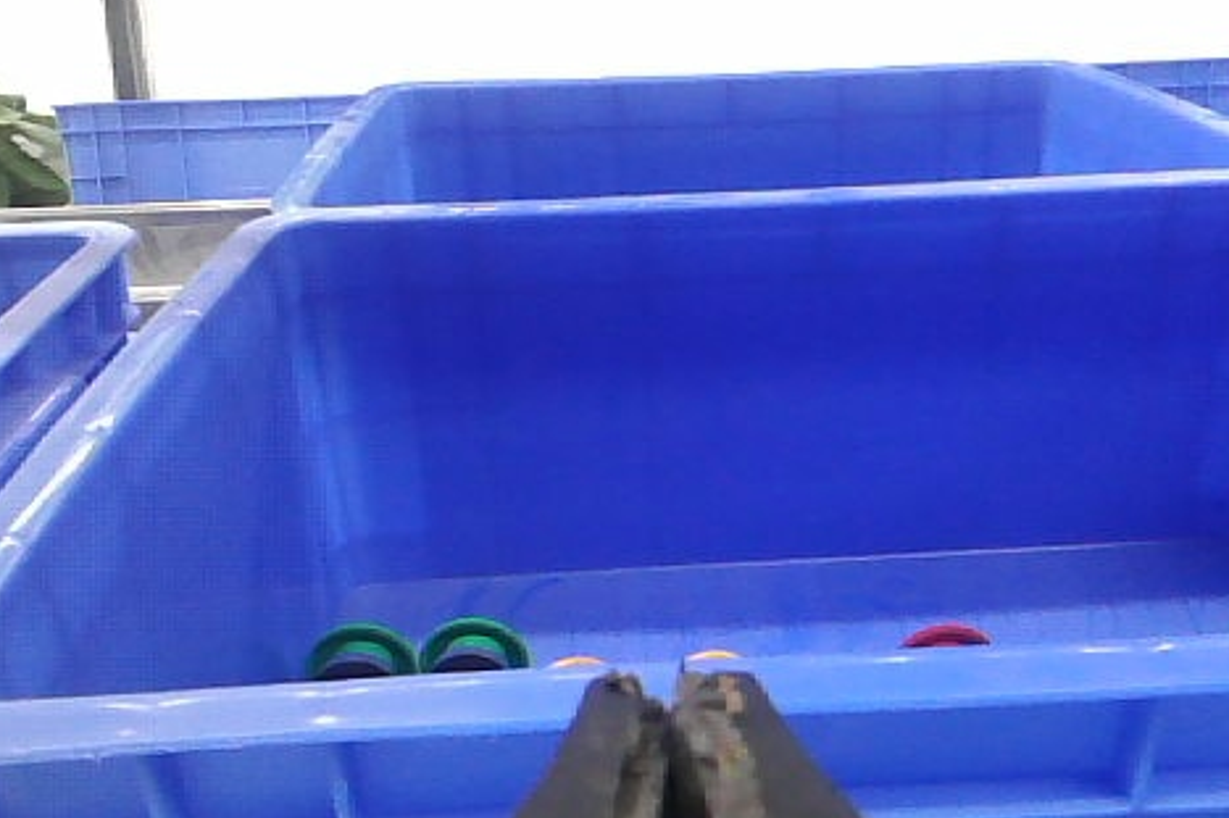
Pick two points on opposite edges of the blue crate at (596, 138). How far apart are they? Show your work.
Actual size ≈ 42.2 cm
Edge pixels: (314, 148), (1203, 112)
Size in pixels = √((1203 - 314)² + (148 - 112)²) = 890 px
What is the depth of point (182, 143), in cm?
138.2
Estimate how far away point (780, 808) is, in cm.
8.7
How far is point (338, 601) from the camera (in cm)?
51.7
